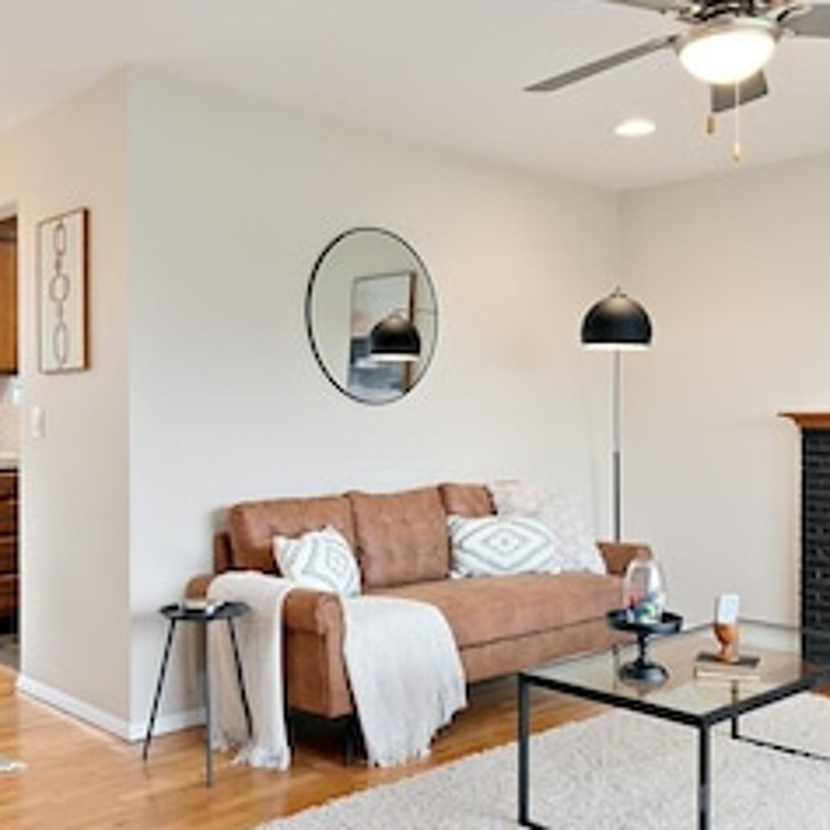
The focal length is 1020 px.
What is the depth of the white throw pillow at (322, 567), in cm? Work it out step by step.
Opposite edges: (275, 562), (357, 562)
True size ≈ 32.9 cm
Size in pixels = 357 - 275 = 82 px
Distance = focal length × true size / size in pixels = 1020 × 32.9 / 82 = 409.2 cm
